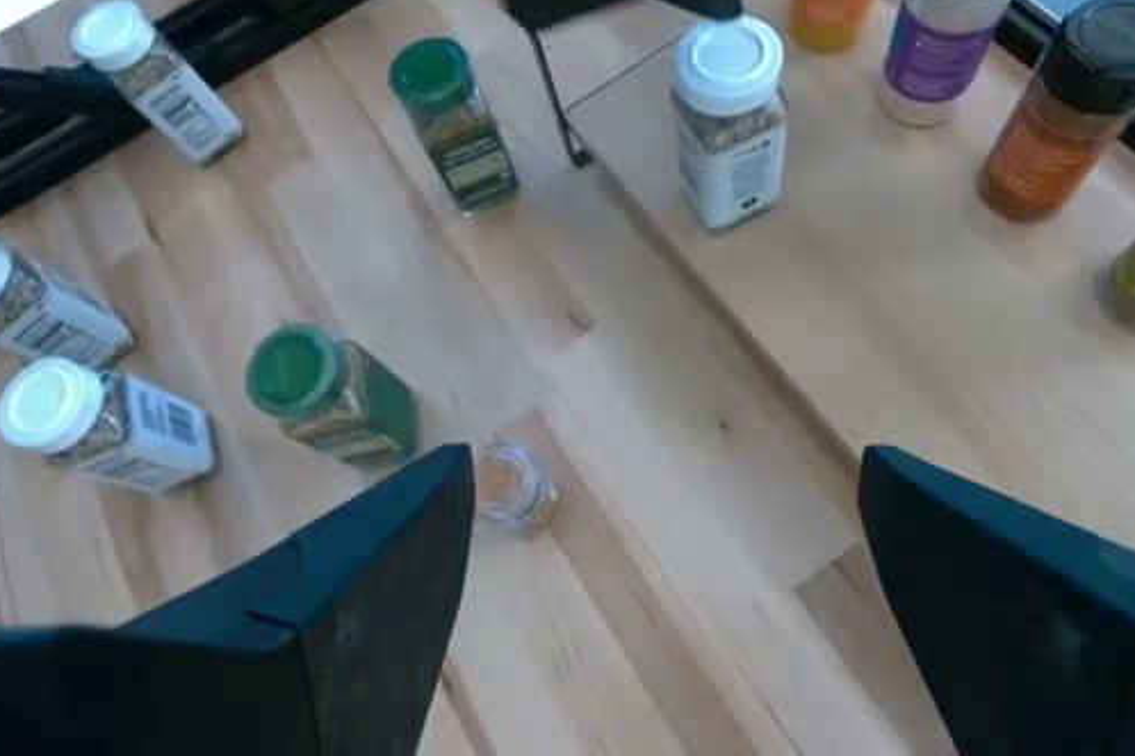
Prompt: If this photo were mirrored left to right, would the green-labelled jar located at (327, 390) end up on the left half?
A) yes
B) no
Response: B

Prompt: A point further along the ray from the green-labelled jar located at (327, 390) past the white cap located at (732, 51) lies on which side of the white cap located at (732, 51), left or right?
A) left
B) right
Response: B

